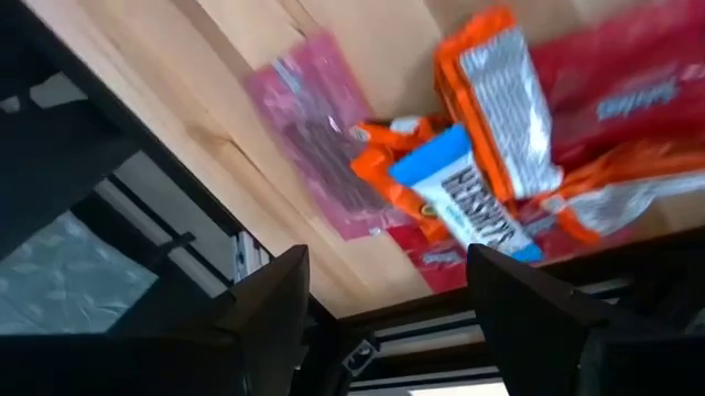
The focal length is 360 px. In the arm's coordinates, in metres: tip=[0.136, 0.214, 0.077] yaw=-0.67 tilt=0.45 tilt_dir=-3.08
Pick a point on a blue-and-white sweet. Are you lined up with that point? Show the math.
Blue-and-white sweet: pixel (463, 209)
Going straight down, the gripper lands at: (427, 171)
Offset right in the image ≈ 0.018 m
Offset up in the image ≈ -0.021 m
Image right, in the arm's axes = (cos(yaw), sin(yaw)) = (cos(-0.67), sin(-0.67)) = (0.784, -0.621)
Image up, in the arm's axes = (-sin(yaw), cos(yaw)) = (0.621, 0.784)
Move = offset right · image right + offset up · image up = 0.018 · (0.784, -0.621) + (-0.021) · (0.621, 0.784) = (0.001, -0.028) m
Goal = tip + move = (0.136, 0.214) + (0.001, -0.028) = (0.137, 0.186) m
Length of the move = √(0.001² + (-0.028)²) = 0.028 m
Lined up (within 0.02 m)? 0.028 ≥ 0.02, so no
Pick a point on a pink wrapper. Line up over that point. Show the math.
Pink wrapper: pixel (320, 131)
Going straight down, the gripper lands at: (427, 171)
Offset right in the image ≈ -0.063 m
Offset up in the image ≈ -0.008 m (measured in the arm's xy plane; from this camera angle, the point appears above the landing spot)
Image right, in the arm's axes = (cos(yaw), sin(yaw)) = (cos(-0.67), sin(-0.67)) = (0.784, -0.621)
Image up, in the arm's axes = (-sin(yaw), cos(yaw)) = (0.621, 0.784)
Move = offset right · image right + offset up · image up = -0.063 · (0.784, -0.621) + (-0.008) · (0.621, 0.784) = (-0.054, 0.033) m
Goal = tip + move = (0.136, 0.214) + (-0.054, 0.033) = (0.082, 0.247) m
Length of the move = √((-0.054)² + 0.033²) = 0.063 m
Lined up before the move (within 0.02 m)? 0.063 ≥ 0.02, so no
